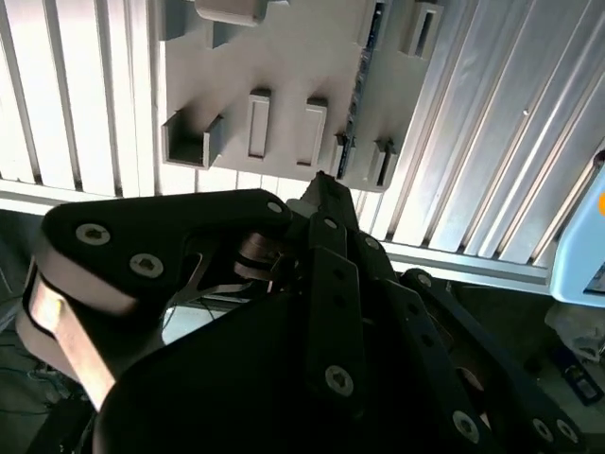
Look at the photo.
**Question:** Determine whether point (408, 146) or point (55, 270) is closer to the camera. Answer in a sentence.
**Answer:** For point (408, 146) versus point (55, 270), closer to the camera is point (55, 270).

**Question:** Determine whether point (354, 368) or point (420, 253) is closer to the camera. Answer in a sentence.
**Answer:** For point (354, 368) versus point (420, 253), closer to the camera is point (354, 368).

**Question:** Determine whether point (403, 35) or point (552, 233) is closer to the camera. Answer in a sentence.
**Answer:** For point (403, 35) versus point (552, 233), closer to the camera is point (403, 35).

**Question:** what is distance between point (420, 253) and point (552, 233)
(Unit: mm) Roughly is fine. Tell me briefly.
**Answer:** distance from point (420, 253) to point (552, 233) is roughly 134 mm

**Question:** In this picture, how far from the camera is point (60, 277), in mm? Roughly is fine. Tell me briefly.
**Answer:** The camera's distance to point (60, 277) comes out to 72 mm.

**Question:** What's the length of the vector from point (408, 146) to point (60, 277), in mm? Roughly is fine. Answer in a sentence.
**Answer:** A straight line from point (408, 146) to point (60, 277) would be 313 mm long.

**Question:** I need the actual distance from point (55, 270) to point (354, 368), not the on-screen one. (Unit: mm) Roughly is fine. Tell me briefly.
**Answer:** The estimated distance from point (354, 368) to point (55, 270) is 60 mm.

